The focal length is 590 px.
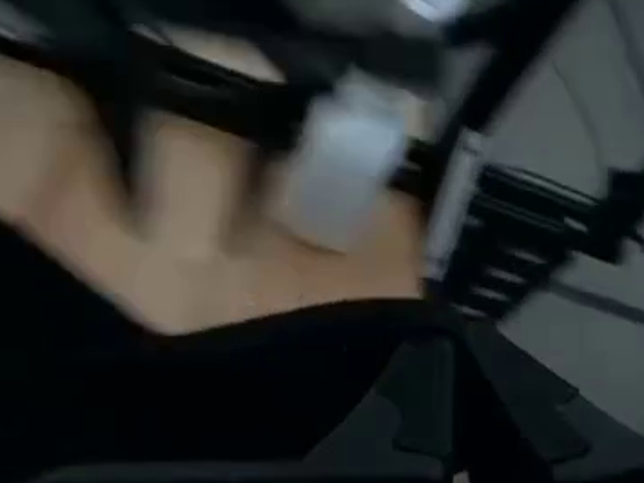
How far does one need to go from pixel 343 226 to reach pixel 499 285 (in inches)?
11.11

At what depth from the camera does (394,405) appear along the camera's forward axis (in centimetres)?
7.0

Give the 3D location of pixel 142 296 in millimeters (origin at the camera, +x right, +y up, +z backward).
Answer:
(-136, -43, -476)

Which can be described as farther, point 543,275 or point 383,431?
point 543,275

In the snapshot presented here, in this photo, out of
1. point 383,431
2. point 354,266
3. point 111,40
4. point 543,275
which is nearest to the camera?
point 383,431

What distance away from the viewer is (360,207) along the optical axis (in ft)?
1.739

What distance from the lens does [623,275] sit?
206.2 centimetres

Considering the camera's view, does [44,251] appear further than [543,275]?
No

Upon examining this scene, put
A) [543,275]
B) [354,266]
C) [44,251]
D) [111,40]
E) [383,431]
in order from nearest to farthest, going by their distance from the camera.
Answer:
[383,431] → [111,40] → [44,251] → [354,266] → [543,275]

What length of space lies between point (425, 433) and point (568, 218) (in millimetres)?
690

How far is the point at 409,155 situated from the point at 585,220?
0.252 meters

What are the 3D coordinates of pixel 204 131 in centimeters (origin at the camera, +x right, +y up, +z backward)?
(-11.3, 10.8, -59.9)

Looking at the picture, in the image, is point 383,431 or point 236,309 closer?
point 383,431

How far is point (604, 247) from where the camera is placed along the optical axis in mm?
686

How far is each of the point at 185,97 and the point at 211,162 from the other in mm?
74

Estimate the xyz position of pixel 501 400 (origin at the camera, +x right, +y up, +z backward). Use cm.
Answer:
(2.3, -2.0, -7.2)

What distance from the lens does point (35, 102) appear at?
554 millimetres

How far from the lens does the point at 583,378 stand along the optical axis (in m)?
1.681

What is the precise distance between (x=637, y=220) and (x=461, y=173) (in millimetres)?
246

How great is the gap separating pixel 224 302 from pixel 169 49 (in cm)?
28.5

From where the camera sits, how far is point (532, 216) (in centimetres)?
66.2

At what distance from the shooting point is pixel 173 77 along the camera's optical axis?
1.979 ft

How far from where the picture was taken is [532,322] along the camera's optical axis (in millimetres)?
1765
